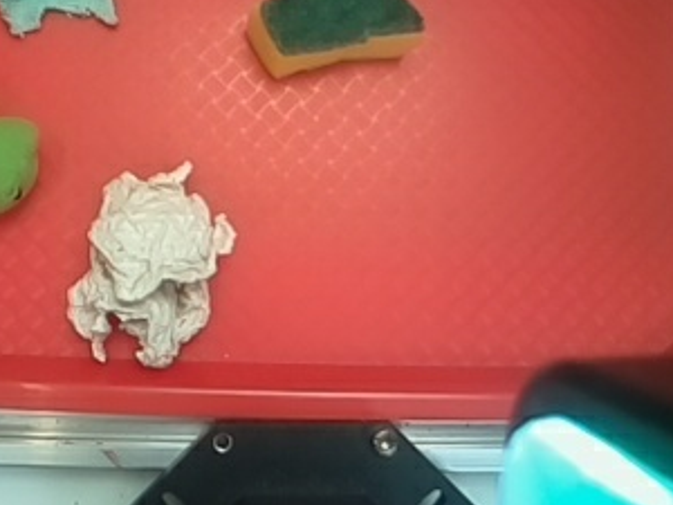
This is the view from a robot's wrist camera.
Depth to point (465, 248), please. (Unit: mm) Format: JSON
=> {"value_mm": 291}
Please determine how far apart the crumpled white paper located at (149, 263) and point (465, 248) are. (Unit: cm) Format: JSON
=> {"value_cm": 12.0}
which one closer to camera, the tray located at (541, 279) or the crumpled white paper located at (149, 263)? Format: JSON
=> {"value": "crumpled white paper"}
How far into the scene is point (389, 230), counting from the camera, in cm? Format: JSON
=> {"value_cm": 28.7}
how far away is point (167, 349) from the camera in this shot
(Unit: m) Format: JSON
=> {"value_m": 0.260}
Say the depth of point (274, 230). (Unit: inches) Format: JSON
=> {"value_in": 11.1}
